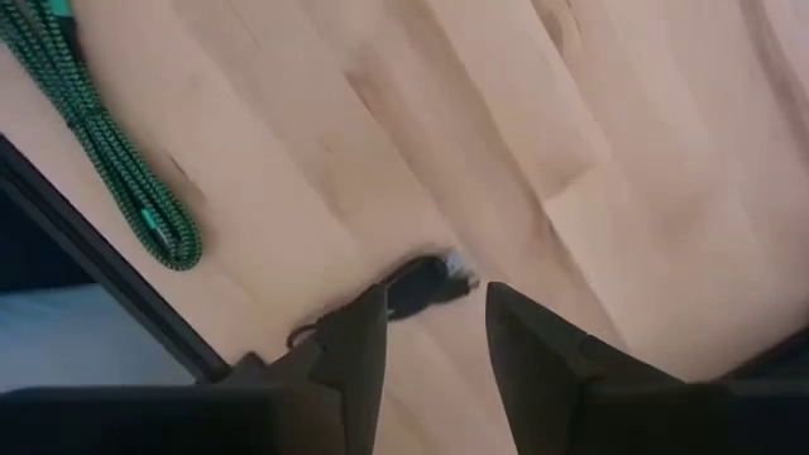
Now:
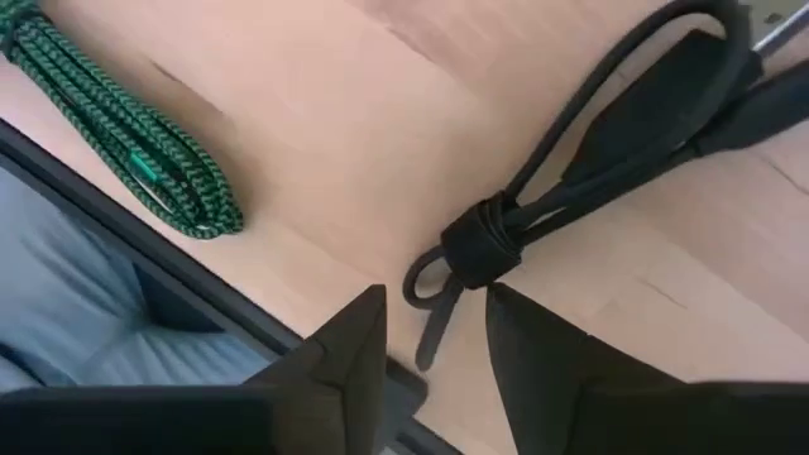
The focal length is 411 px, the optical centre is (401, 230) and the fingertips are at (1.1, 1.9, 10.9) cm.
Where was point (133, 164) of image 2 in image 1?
[142, 217]
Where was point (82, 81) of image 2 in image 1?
[126, 160]
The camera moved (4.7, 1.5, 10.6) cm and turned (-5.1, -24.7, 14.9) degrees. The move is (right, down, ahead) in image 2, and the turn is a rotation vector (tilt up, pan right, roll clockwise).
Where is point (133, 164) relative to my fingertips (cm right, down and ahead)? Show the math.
Same point in image 1: (142, 217)
Lens distortion: small
With the camera's turn undone = (142, 217) rotated by (5.1, 24.7, -14.9) degrees = (345, 221)
Disparity in x = 345 − 133 = 212 px
Pixels from centre = 345 − 401 = -56 px
Depth = (focal length × move right − pixels from centre × move ahead) / disparity = (411 × 4.7 − (-56) × 10.6) / 212 = (1931.7 − (-593.6)) / 212 = 2525.3 / 212 = 11.9 cm
Right of the camera = (x − centre x) × depth / focal length = (133 − 401) × 11.9 / 411 = -7.8 cm
Down from the camera = (y − centre y) × depth / focal length = (164 − 230) × 11.9 / 411 = -1.9 cm
From the fingertips = (right, down, depth) − fingertips = (-7.8, -1.9, 11.9) − (1.1, 1.9, 10.9) = (-8.9, -3.8, 1.0) cm
Between the fingers? no
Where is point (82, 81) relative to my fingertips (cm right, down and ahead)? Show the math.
Same point in image 1: (126, 160)
Lens distortion: small
With the camera's turn undone = (126, 160) rotated by (5.1, 24.7, -14.9) degrees = (321, 178)
Disparity in x = 321 − 82 = 239 px
Pixels from centre = 321 − 401 = -80 px
Depth = (focal length × move right − pixels from centre × move ahead) / disparity = (411 × 4.7 − (-80) × 10.6) / 239 = (1931.7 − (-848)) / 239 = 2779.7 / 239 = 11.6 cm
Right of the camera = (x − centre x) × depth / focal length = (82 − 401) × 11.6 / 411 = -9.0 cm
Down from the camera = (y − centre y) × depth / focal length = (81 − 230) × 11.6 / 411 = -4.2 cm
From the fingertips = (right, down, depth) − fingertips = (-9.0, -4.2, 11.6) − (1.1, 1.9, 10.9) = (-10.1, -6.1, 0.7) cm
Between the fingers? no
